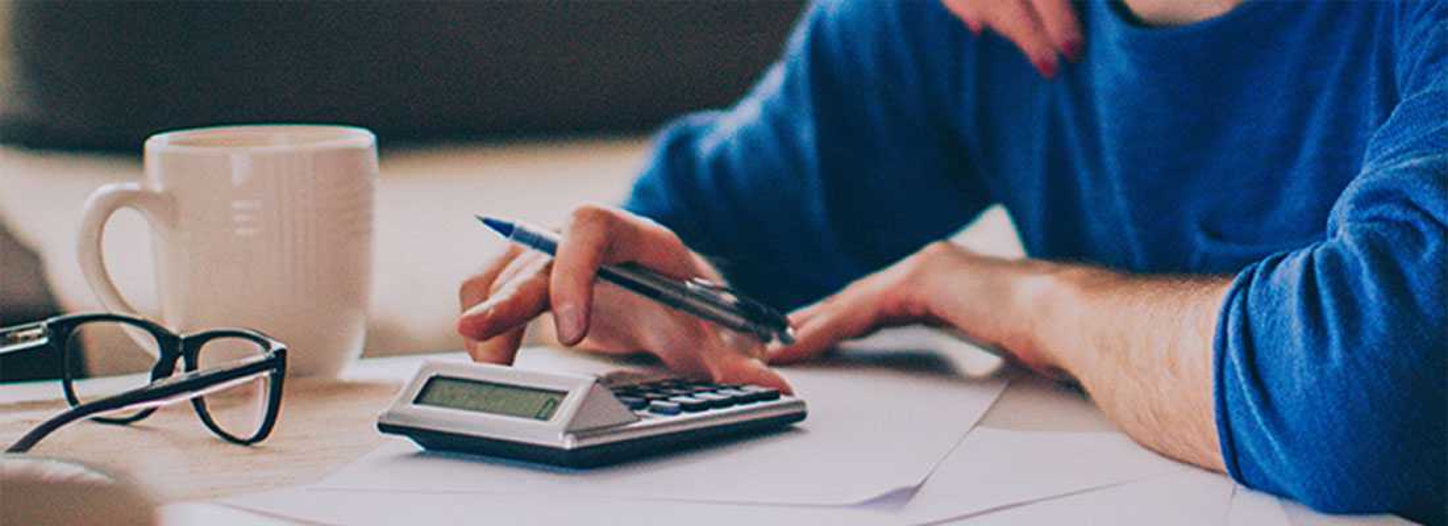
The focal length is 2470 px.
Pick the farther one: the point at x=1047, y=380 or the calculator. The point at x=1047, y=380.
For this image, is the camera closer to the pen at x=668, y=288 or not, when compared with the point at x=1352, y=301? No.
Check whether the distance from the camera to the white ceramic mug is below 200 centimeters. Yes.
